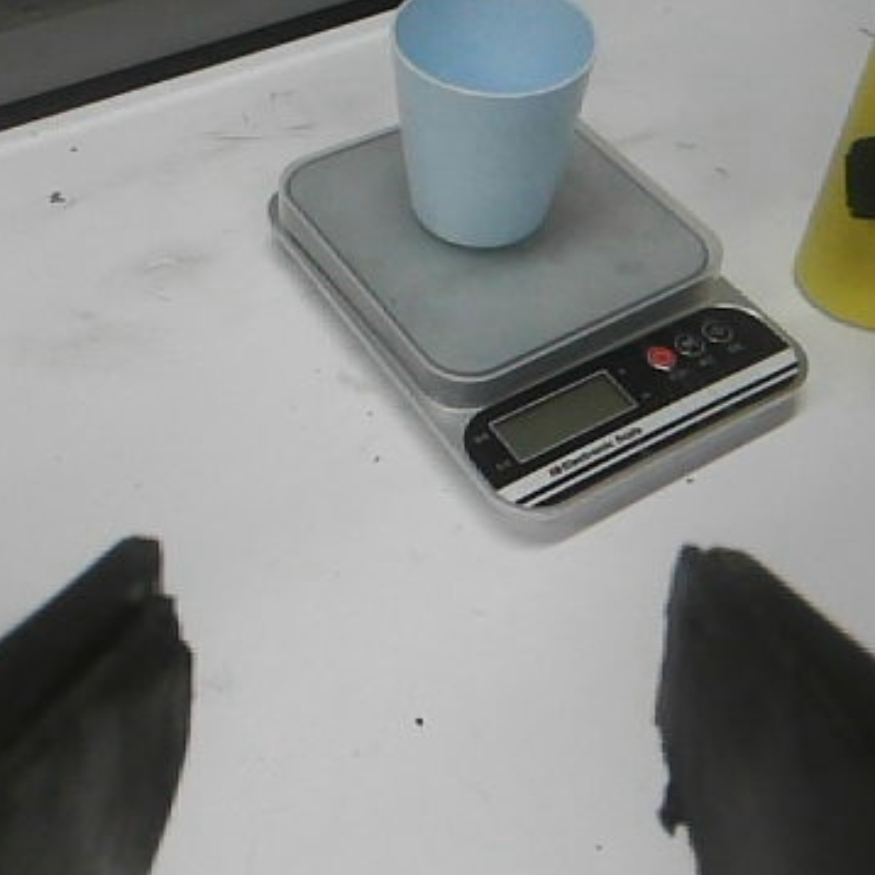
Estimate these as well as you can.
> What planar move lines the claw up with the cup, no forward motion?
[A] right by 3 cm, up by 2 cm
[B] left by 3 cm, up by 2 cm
A
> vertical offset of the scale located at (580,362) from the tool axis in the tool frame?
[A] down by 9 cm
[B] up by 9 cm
A
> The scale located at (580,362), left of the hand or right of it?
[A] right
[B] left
A
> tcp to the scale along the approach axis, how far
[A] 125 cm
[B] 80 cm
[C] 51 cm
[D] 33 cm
D
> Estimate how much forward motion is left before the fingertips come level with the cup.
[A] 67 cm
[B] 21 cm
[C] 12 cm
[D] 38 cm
D
